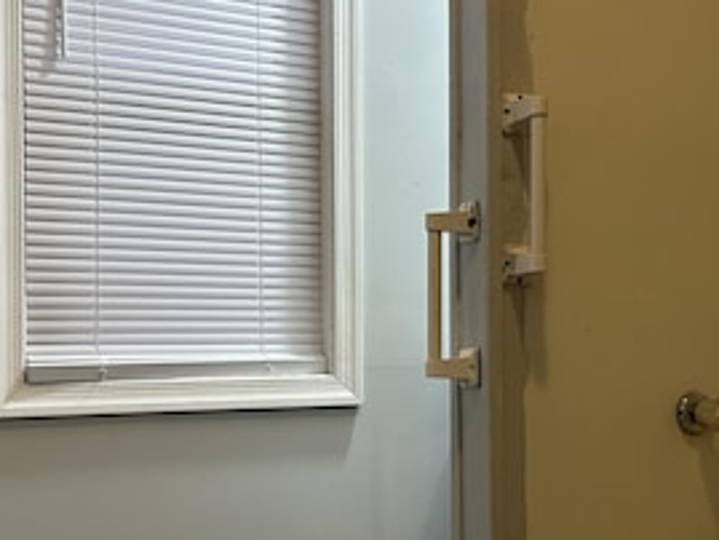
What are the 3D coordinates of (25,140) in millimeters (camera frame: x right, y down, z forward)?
(-681, -262, 2570)

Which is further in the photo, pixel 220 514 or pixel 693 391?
pixel 220 514

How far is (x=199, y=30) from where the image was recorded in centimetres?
275

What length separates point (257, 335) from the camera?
2762mm

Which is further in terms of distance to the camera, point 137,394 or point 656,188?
point 137,394

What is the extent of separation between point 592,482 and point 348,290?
96 centimetres

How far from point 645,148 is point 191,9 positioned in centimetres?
116

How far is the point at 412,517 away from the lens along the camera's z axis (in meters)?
2.83

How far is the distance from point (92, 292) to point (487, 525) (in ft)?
3.62

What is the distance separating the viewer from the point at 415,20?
2898 mm

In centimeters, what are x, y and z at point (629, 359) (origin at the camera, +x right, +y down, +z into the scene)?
(46, 15, 202)

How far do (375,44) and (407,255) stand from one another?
50cm

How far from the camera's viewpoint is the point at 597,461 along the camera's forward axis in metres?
1.99

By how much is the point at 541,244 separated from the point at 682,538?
1.94 ft

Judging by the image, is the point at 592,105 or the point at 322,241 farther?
the point at 322,241

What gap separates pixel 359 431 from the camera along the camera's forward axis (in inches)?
110

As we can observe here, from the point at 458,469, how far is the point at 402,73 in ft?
3.82

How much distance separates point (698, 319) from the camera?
6.82 ft

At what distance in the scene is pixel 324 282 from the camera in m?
2.82

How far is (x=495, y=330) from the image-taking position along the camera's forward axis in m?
1.95

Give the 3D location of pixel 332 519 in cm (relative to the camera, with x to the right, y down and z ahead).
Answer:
(-6, 57, 275)
